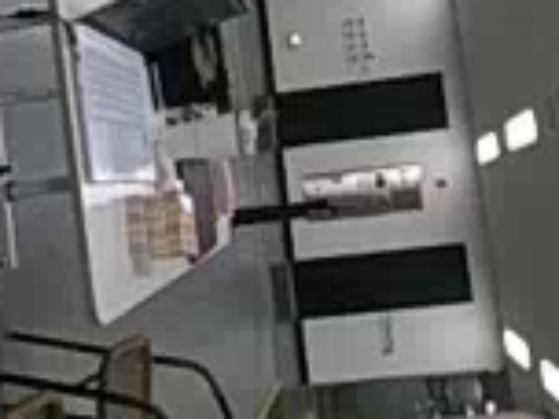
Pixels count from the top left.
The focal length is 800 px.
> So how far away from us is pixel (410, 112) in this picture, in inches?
339.4 in
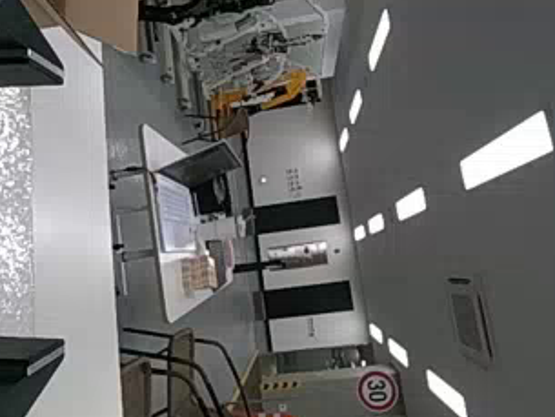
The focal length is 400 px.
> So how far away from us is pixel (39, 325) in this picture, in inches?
16.1 in
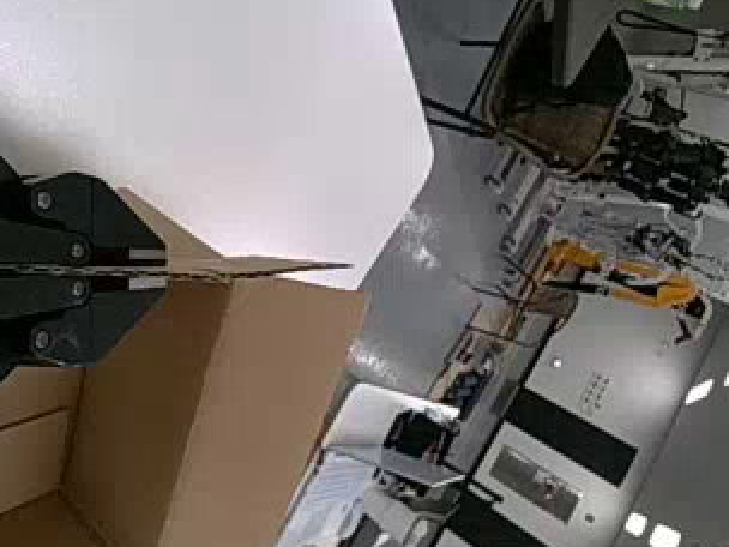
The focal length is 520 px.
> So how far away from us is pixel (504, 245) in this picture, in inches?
171.9 in
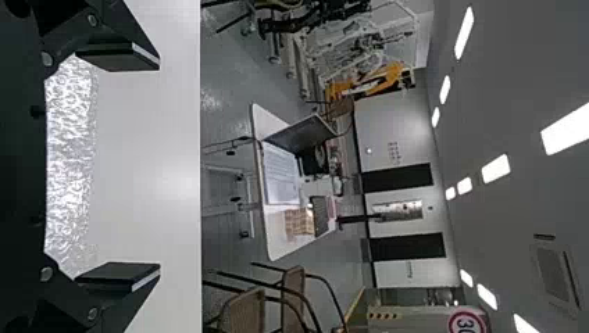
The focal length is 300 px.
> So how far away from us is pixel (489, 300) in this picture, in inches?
230.2 in
